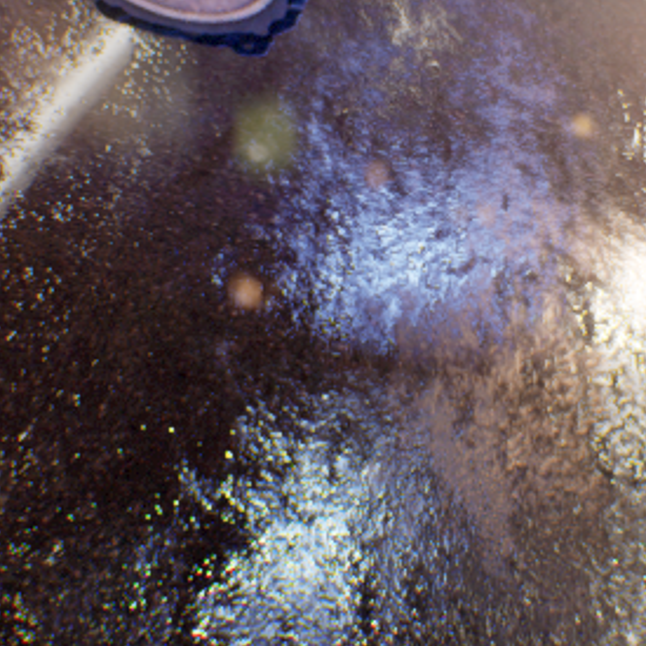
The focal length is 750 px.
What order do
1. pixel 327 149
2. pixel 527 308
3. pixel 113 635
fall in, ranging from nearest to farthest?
1. pixel 113 635
2. pixel 527 308
3. pixel 327 149

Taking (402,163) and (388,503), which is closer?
(388,503)

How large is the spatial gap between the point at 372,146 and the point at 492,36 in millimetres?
1559

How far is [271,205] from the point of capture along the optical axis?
3.51 metres

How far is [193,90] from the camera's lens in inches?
149

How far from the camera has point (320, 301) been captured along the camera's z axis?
3299 millimetres

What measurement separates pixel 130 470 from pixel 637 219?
2.97m

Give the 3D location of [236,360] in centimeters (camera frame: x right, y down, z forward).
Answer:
(-31, 12, 307)

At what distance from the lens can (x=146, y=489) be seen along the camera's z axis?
9.06 ft

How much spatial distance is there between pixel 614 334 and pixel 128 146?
97.1 inches

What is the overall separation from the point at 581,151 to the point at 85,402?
3.05 metres

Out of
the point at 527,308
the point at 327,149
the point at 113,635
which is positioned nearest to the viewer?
the point at 113,635

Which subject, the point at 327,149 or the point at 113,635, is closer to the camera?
the point at 113,635

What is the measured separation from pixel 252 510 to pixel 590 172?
9.02ft

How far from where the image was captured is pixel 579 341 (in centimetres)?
352

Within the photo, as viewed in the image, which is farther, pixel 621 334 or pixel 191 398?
pixel 621 334

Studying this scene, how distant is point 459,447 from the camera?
10.1ft

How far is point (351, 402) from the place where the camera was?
10.1ft

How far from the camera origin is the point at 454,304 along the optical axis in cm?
346

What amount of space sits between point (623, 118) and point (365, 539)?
10.7ft

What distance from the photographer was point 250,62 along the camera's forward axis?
3.98 metres

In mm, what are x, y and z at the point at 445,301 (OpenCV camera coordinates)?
(580, -114, 3454)

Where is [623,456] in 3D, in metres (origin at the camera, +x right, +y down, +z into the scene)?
(1.32, 0.57, 3.24)
